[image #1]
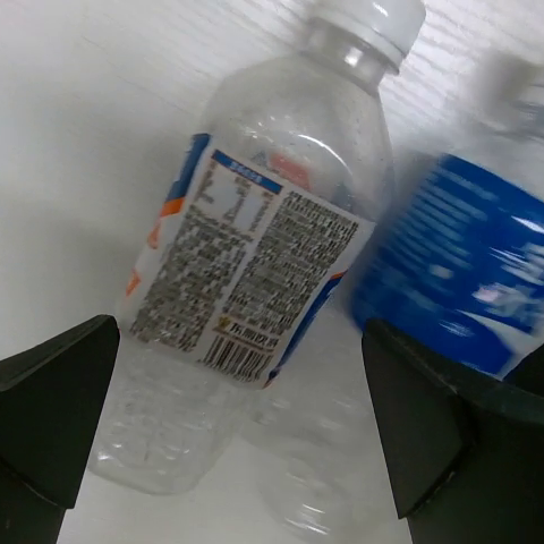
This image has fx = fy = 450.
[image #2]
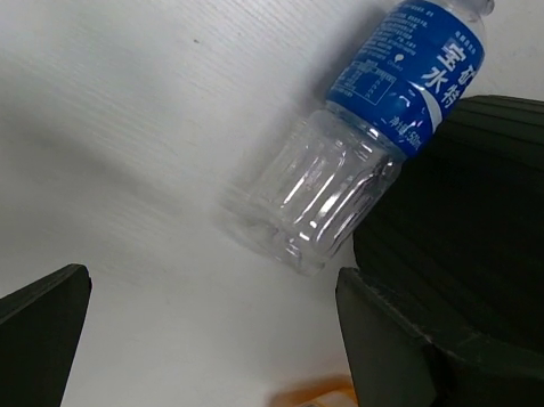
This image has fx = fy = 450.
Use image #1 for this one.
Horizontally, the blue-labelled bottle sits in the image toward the right.
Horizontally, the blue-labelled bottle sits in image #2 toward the right.
